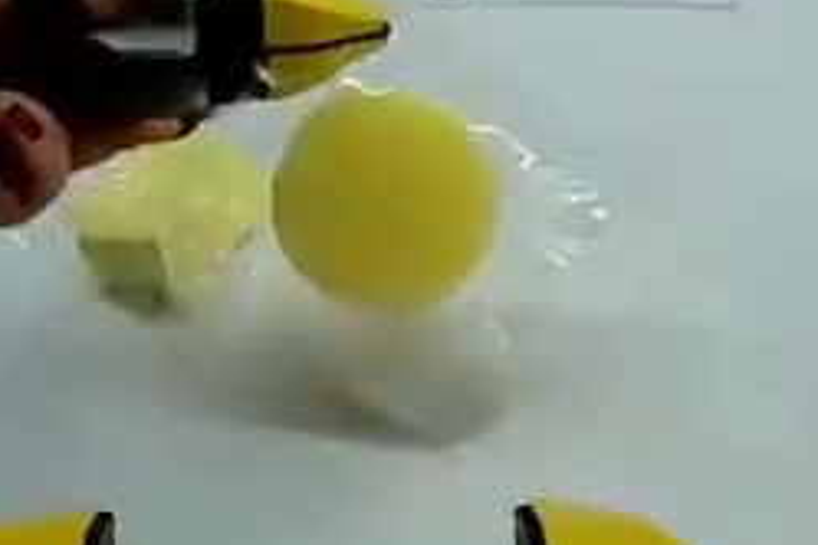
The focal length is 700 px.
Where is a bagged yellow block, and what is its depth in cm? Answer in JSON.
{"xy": [172, 208], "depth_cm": 34.2}
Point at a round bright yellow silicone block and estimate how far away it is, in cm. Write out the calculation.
Location: (386, 188)
Edge pixels: (274, 200), (497, 200)
Size in pixels = 497 − 274 = 223 px
Actual size ≈ 7.5 cm
Depth = focal length × actual size ÷ size in pixels = 700 × 7.5 ÷ 223 = 23.5 cm
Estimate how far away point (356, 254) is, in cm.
23.3
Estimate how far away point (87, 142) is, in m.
0.238
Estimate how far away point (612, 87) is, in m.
0.389
